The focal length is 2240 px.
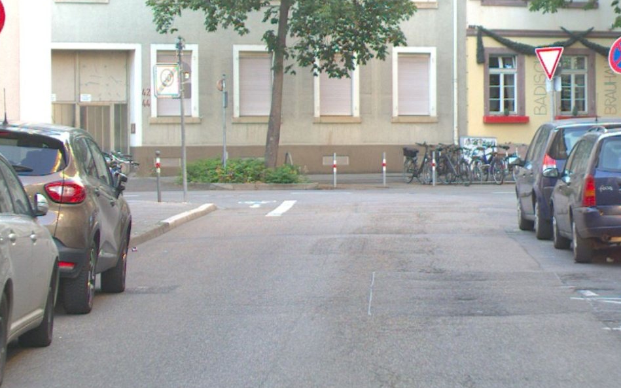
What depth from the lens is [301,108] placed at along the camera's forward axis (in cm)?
6046

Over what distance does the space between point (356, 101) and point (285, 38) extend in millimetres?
2969

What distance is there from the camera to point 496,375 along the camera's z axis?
1377cm

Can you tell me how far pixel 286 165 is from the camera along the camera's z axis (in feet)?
198

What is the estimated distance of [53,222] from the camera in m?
15.4

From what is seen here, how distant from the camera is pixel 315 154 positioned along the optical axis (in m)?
66.7

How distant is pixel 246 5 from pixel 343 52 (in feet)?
15.6

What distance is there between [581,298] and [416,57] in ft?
159

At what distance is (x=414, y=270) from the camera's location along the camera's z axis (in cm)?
2375

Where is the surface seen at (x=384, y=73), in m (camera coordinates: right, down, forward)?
(2.22, -3.60, 67.44)

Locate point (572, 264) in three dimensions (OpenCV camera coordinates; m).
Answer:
(2.91, 0.77, 24.81)

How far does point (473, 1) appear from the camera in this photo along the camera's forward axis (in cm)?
6831

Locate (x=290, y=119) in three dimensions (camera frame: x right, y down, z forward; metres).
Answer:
(-0.58, -2.20, 66.41)

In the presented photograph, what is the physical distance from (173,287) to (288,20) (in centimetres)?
4478

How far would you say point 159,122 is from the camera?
6520 cm

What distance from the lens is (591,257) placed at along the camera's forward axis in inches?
1044
